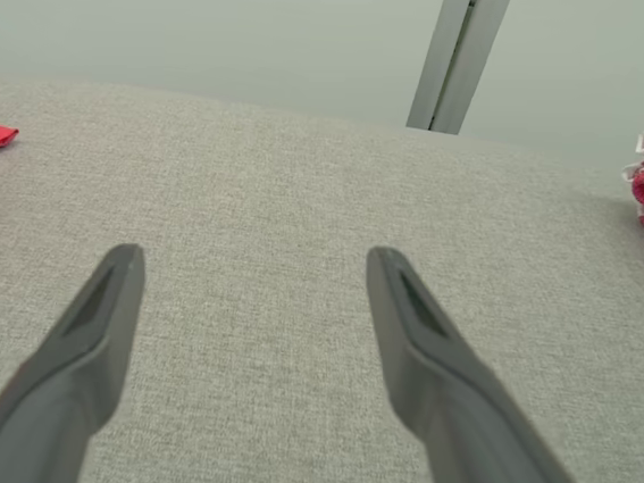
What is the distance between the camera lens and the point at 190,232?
0.948ft

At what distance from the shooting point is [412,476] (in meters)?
0.209

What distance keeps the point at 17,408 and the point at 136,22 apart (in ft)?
2.413

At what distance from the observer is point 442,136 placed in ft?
1.542

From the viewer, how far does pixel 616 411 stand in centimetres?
25.3

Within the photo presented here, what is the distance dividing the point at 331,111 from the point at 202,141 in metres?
0.423

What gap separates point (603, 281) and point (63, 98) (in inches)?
15.25

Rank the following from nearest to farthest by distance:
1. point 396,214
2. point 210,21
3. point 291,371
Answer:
point 291,371 < point 396,214 < point 210,21

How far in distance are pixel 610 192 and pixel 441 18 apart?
375 millimetres

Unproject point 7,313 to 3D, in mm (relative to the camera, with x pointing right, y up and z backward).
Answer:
(-136, -31, -223)

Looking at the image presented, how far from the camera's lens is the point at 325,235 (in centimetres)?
30.8

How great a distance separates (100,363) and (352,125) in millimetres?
401

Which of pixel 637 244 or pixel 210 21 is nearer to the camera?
pixel 637 244

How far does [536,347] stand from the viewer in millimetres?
272

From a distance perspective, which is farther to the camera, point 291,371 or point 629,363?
point 629,363

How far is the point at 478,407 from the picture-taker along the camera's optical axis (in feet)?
0.253

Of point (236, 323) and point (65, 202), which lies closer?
point (236, 323)

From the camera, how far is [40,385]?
6.8 cm

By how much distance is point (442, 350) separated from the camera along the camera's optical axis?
0.085m

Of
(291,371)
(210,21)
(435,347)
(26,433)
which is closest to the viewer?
(26,433)

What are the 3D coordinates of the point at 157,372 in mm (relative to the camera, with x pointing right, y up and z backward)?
(-66, -53, -217)

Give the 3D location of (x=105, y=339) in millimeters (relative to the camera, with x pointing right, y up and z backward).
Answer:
(-32, -15, -78)

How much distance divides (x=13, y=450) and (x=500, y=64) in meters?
0.778
